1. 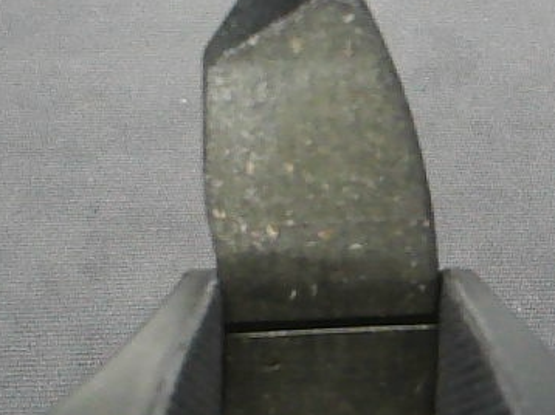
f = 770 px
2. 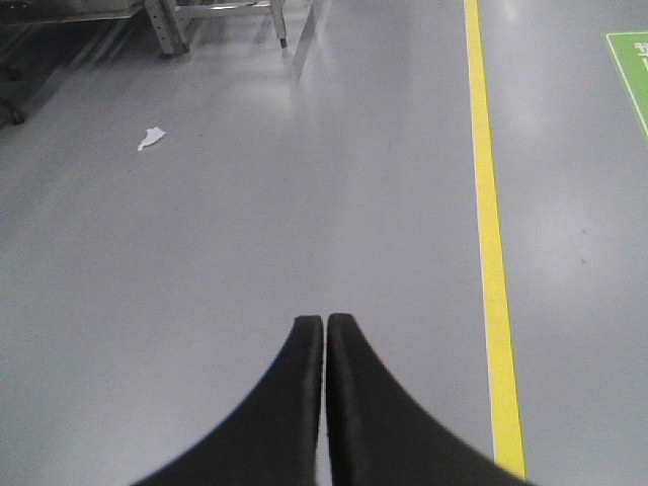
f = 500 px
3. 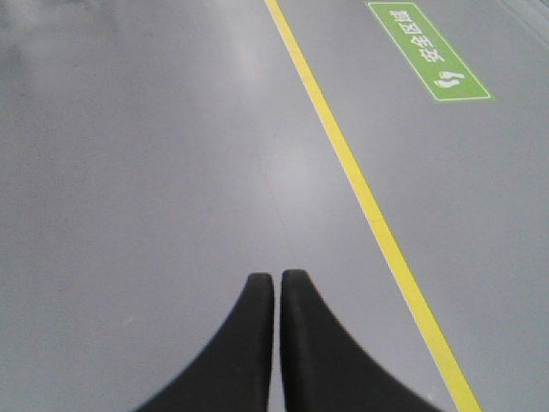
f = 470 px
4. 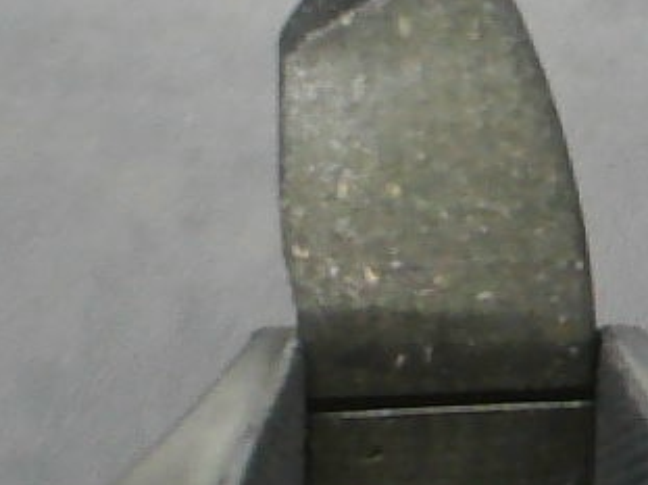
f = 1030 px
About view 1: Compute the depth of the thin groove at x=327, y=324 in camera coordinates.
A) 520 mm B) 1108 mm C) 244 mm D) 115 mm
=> D)
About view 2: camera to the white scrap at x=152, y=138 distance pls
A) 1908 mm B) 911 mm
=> A)
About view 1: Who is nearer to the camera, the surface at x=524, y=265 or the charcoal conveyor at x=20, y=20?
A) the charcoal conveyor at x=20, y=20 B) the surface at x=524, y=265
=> B)
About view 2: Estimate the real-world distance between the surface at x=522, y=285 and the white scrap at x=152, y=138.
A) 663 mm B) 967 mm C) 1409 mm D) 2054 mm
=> C)
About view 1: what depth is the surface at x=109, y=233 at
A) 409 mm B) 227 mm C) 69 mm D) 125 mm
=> A)
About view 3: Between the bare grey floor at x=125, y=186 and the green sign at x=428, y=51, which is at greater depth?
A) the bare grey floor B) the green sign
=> B)
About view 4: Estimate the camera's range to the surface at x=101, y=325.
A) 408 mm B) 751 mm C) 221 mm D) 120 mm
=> A)
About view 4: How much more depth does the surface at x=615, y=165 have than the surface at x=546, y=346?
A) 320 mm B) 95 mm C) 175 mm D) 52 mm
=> A)
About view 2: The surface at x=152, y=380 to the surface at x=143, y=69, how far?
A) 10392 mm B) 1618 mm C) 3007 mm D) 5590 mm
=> B)
